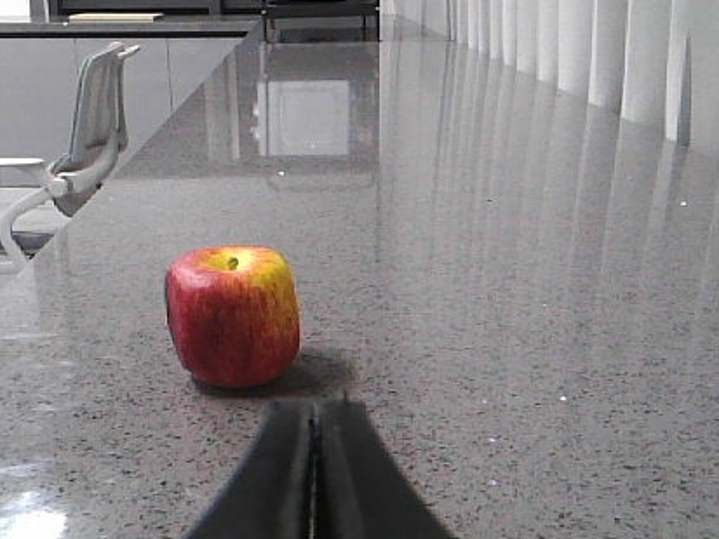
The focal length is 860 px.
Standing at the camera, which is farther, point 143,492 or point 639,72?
point 639,72

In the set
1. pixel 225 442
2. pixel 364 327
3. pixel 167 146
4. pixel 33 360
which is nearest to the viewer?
pixel 225 442

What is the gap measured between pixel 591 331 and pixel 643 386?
7.1 cm

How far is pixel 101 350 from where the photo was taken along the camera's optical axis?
0.481 metres

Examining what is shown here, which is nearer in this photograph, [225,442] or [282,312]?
[225,442]

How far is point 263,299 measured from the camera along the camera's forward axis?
1.372 feet

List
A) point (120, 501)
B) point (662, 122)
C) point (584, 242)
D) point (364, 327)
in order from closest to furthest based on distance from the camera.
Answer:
point (120, 501), point (364, 327), point (584, 242), point (662, 122)

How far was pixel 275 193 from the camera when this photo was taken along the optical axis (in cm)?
83.8

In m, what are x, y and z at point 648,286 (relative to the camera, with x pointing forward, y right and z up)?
(0.588, 0.193, -0.011)

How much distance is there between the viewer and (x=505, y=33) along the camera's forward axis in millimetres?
1959

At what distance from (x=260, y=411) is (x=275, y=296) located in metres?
0.056

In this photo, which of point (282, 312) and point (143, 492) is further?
point (282, 312)

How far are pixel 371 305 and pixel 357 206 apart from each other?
25.3 centimetres

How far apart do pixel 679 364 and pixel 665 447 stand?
0.309ft

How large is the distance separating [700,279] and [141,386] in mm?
387

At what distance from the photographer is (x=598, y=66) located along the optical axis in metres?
1.377

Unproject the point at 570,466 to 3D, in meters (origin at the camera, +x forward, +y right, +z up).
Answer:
(0.373, 0.089, -0.084)

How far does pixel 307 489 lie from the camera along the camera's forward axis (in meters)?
0.099

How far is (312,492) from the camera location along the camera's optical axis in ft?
0.328

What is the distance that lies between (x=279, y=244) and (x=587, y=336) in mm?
269

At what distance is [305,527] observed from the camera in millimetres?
93

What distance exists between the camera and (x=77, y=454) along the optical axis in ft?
1.226

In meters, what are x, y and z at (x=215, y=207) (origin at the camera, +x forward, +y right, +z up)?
(0.789, -0.134, 0.057)
